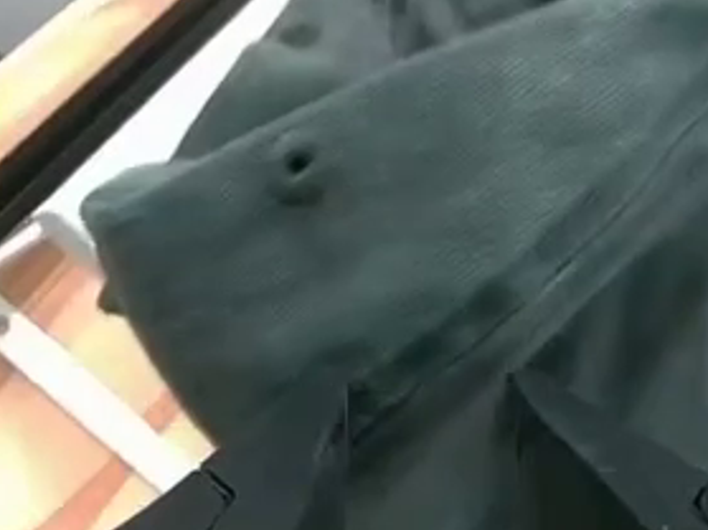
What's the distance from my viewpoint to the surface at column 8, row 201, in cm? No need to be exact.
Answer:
From where the picture was taken, the surface at column 8, row 201 is about 30 centimeters away.
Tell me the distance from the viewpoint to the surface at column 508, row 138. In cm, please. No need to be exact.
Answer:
Relative to the camera, the surface at column 508, row 138 sits at a depth of 12 centimeters.
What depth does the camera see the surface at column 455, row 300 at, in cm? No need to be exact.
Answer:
The surface at column 455, row 300 appears at a camera distance of 12 centimeters.
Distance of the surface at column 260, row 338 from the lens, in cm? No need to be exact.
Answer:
The distance between the lens and the surface at column 260, row 338 is 12 centimeters.
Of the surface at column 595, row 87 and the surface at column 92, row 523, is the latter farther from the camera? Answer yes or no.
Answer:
yes
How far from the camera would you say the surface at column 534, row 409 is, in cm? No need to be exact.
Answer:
The distance from the camera to the surface at column 534, row 409 is 9 centimeters.
